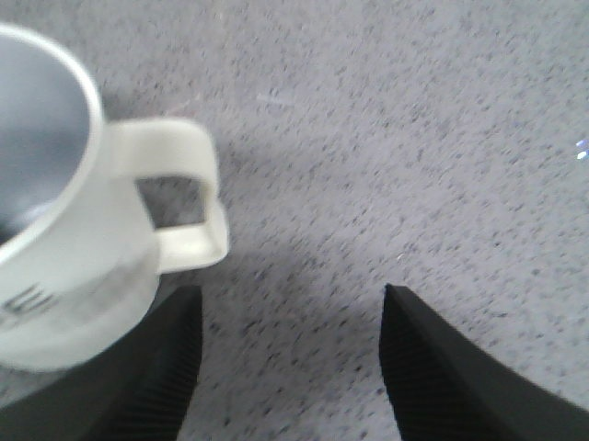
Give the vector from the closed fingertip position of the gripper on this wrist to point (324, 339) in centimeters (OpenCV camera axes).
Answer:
(1.0, 2.1, 6.9)

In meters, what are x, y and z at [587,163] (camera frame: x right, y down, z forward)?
(0.153, -0.024, 0.236)

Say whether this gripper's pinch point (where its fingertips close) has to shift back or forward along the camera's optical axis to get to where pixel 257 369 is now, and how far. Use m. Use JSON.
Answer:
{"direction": "forward", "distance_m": 0.062}

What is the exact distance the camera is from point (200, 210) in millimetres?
211

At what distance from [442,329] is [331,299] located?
0.358 feet

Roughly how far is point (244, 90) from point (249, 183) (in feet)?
0.193

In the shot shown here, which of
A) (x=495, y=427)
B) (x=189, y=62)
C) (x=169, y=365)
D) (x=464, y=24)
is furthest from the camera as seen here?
(x=464, y=24)

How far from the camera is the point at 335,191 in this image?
8.64 inches

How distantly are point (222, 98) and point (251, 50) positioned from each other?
3.9 centimetres

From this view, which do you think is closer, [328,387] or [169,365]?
[169,365]

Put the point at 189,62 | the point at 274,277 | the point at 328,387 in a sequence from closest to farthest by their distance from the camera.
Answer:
the point at 328,387 → the point at 274,277 → the point at 189,62

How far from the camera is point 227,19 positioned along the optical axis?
10.68 inches

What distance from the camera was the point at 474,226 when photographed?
21.5 centimetres

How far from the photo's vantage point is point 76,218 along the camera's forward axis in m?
0.108

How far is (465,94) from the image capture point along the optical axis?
0.254 m

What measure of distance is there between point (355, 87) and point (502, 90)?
0.083m

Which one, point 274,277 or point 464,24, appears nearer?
point 274,277

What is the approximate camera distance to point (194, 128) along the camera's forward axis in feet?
0.435

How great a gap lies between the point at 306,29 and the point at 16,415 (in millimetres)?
251

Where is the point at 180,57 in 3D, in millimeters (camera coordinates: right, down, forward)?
(-62, -85, 255)

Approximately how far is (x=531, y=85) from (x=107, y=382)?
10.51 inches

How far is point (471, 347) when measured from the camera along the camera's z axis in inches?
3.10

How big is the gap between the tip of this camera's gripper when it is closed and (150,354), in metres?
0.042

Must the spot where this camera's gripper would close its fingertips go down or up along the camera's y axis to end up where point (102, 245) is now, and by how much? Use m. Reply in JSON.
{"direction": "up", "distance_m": 0.022}

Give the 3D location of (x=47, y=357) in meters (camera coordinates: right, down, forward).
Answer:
(-0.084, 0.051, 0.157)

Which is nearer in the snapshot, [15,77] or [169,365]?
[169,365]

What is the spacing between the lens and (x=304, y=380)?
0.583 feet
